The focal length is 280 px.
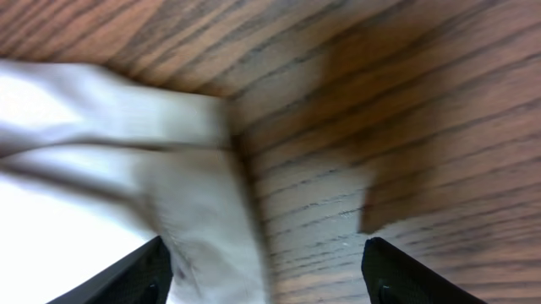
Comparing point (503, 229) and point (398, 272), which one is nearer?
point (398, 272)

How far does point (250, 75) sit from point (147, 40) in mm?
38

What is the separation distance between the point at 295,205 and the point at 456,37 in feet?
0.243

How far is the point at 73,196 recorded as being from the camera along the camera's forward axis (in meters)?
0.119

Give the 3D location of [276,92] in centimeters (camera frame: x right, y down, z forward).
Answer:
(0.3, -2.0, 9.2)

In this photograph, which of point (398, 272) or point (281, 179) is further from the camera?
point (281, 179)

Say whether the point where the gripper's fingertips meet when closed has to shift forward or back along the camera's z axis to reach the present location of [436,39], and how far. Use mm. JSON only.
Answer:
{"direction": "back", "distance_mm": 18}

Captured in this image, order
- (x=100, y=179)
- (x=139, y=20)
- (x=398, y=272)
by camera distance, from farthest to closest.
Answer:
(x=100, y=179) → (x=139, y=20) → (x=398, y=272)

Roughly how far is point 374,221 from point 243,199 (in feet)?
0.166

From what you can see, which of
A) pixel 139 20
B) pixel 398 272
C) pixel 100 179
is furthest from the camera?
pixel 100 179

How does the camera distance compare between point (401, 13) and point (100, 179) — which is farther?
point (100, 179)

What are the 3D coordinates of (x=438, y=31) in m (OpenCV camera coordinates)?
(0.048, -0.033, 0.076)

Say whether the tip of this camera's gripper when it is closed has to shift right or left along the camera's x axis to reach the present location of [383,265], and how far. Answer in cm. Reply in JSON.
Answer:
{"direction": "right", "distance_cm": 3.4}

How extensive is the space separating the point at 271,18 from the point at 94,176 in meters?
0.096

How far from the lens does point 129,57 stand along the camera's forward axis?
98mm

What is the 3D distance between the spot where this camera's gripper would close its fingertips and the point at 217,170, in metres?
0.035

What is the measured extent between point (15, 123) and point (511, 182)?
0.618ft

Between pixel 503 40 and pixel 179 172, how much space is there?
0.364 ft

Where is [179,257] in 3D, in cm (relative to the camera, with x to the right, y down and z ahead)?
(-3.9, 4.7, 12.1)

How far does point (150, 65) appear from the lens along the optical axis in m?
0.097

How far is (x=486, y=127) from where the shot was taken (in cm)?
8.3

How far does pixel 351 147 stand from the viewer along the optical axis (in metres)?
0.094

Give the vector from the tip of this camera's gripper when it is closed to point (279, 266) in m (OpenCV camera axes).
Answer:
(0.005, 0.016, 0.025)

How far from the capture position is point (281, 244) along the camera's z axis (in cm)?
11.5

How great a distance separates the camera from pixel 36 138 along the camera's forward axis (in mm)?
117

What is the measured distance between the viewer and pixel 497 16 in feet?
0.237

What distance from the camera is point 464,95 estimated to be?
0.081 meters
